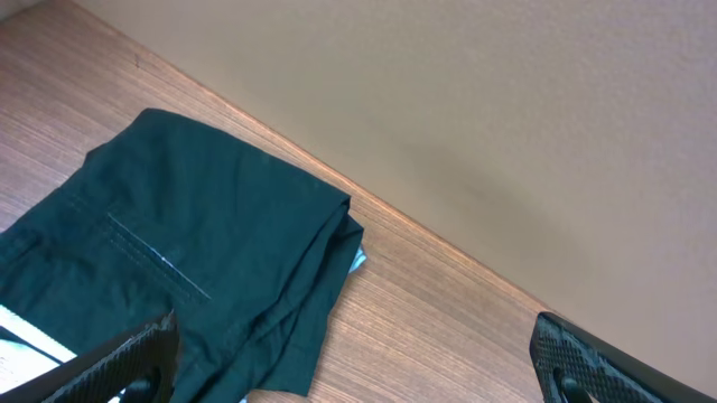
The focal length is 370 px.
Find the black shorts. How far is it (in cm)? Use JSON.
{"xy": [202, 235], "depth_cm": 36.5}
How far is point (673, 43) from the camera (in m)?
0.229
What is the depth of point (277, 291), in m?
0.340
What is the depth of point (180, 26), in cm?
42.3
